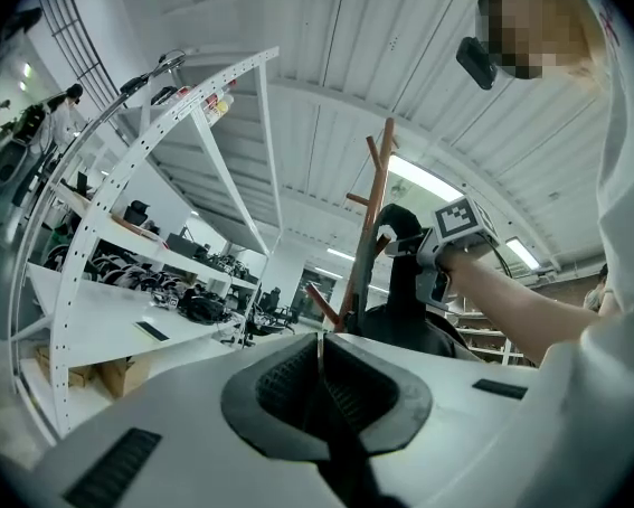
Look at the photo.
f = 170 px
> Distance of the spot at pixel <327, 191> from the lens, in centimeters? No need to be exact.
I'd estimate 283 cm.
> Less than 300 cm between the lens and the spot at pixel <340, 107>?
Yes
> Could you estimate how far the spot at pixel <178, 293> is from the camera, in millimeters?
1052 mm.
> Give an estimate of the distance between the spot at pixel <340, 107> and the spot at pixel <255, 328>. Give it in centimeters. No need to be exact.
282 cm or so.
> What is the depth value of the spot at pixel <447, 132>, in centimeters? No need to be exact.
The spot at pixel <447, 132> sits about 121 cm away.
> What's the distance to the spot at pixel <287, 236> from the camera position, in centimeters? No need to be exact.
About 464 cm from the camera.
